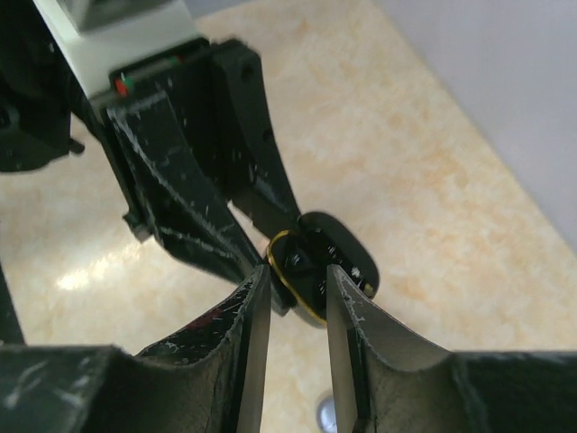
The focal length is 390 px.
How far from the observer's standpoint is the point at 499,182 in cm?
58.4

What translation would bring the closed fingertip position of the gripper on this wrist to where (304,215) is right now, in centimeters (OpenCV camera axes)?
(0.4, -2.2, 4.9)

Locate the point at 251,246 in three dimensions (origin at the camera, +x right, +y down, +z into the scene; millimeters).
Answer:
(-18, 15, 193)

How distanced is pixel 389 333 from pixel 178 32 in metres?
0.157

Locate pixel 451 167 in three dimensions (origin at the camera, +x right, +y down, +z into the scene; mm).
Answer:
(252, -76, 590)

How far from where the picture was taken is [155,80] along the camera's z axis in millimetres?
164

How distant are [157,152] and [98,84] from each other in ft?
0.121

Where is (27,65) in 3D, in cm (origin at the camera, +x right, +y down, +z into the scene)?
(-13.1, -7.6, 20.1)

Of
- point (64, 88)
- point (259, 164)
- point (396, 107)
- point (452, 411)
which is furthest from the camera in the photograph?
point (396, 107)

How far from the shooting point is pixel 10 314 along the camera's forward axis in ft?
1.622

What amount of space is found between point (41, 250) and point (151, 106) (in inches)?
18.17

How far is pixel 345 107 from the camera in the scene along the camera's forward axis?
0.623 metres

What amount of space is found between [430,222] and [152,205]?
1.482ft

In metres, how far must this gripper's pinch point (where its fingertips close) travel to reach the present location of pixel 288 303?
0.049

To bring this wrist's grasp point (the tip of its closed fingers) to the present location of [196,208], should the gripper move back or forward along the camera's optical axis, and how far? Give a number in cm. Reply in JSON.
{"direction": "forward", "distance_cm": 2.9}

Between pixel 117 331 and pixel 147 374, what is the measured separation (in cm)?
50.3

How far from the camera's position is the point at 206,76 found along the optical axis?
0.590 feet

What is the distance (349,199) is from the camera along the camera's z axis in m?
0.563

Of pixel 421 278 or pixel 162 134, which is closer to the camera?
pixel 162 134

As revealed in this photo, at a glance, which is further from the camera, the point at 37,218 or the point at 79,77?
the point at 37,218

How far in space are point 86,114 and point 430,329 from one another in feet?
1.504

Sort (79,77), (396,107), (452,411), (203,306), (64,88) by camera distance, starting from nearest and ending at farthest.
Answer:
(452,411) → (79,77) → (64,88) → (203,306) → (396,107)

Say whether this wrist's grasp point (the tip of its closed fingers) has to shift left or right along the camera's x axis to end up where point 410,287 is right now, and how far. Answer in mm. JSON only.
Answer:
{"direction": "right", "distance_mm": 162}

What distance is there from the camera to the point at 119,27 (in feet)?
0.522

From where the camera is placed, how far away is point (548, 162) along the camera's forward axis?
1.732 feet

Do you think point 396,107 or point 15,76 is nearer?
point 15,76

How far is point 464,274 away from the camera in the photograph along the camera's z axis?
0.528 meters
